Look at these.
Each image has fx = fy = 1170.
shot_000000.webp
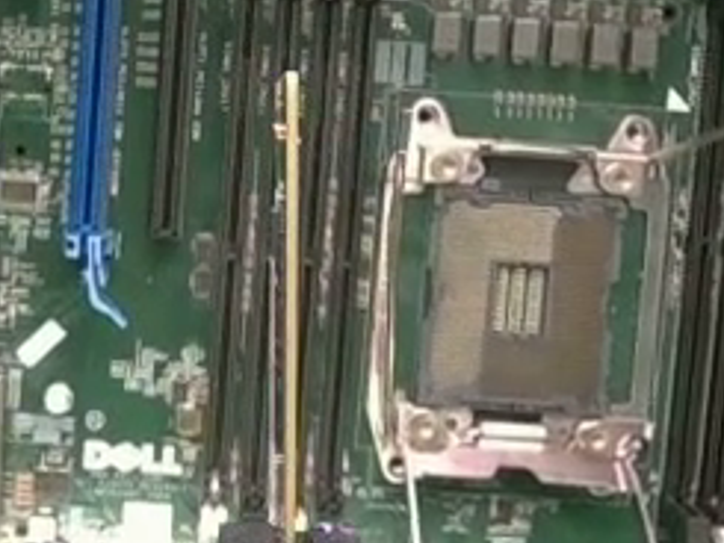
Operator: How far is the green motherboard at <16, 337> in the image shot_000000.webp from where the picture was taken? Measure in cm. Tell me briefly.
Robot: 31.3 centimetres.
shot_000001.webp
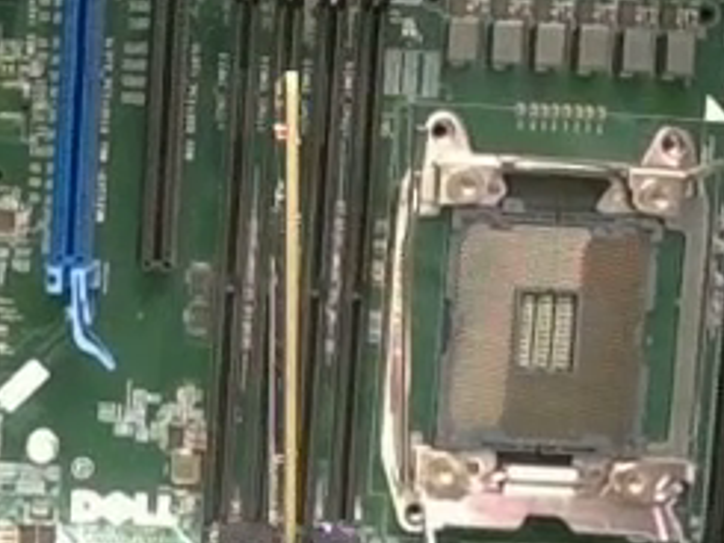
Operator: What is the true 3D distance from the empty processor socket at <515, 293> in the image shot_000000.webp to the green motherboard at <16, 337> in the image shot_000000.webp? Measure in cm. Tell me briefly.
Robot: Around 13.4 centimetres, point to point.
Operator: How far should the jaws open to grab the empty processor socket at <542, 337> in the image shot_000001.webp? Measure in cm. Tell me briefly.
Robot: Roughly 4.9 centimetres.
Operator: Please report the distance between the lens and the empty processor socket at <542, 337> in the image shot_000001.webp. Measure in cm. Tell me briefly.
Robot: 28.5 centimetres from the camera.
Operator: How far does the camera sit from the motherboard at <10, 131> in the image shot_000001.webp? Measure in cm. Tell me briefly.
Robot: Maybe 28.2 centimetres.
